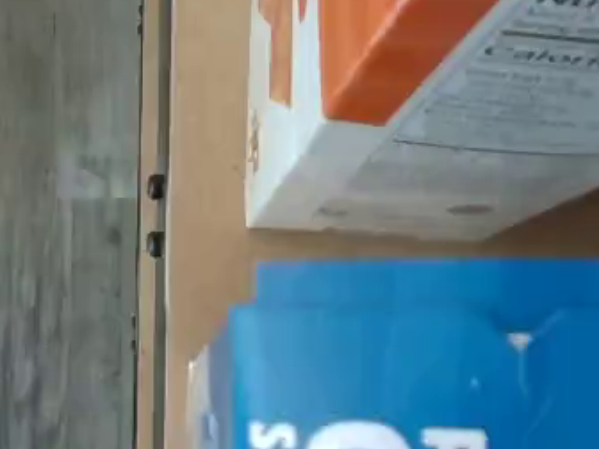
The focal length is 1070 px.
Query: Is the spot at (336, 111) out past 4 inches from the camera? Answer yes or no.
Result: yes
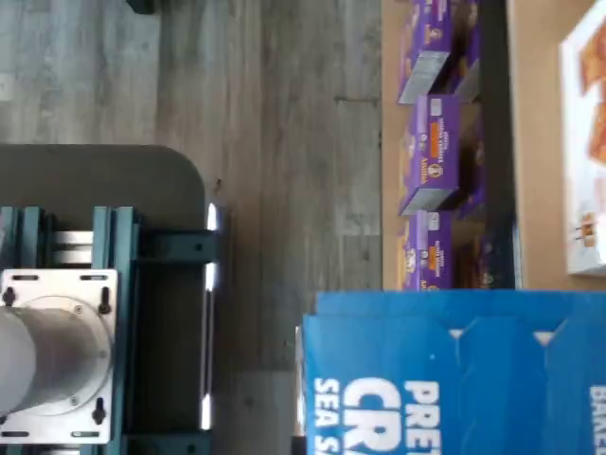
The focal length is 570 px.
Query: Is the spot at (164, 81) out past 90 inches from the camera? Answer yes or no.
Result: no
